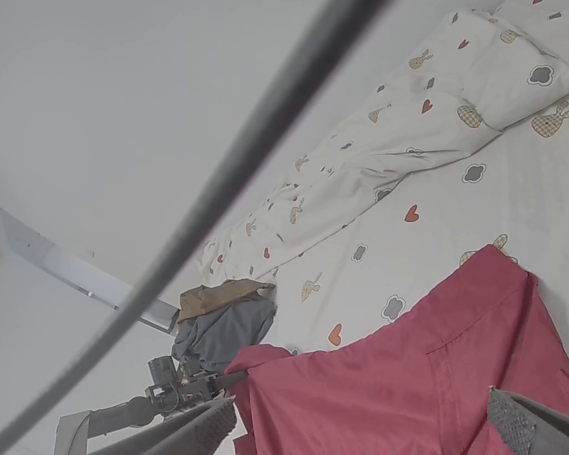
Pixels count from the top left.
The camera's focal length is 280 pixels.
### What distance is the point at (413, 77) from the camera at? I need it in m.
0.751

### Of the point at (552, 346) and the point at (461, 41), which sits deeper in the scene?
point at (461, 41)

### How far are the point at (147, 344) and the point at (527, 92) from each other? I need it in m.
3.866

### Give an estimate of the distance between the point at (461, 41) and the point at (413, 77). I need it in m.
0.183

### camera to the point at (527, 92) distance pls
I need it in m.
0.327

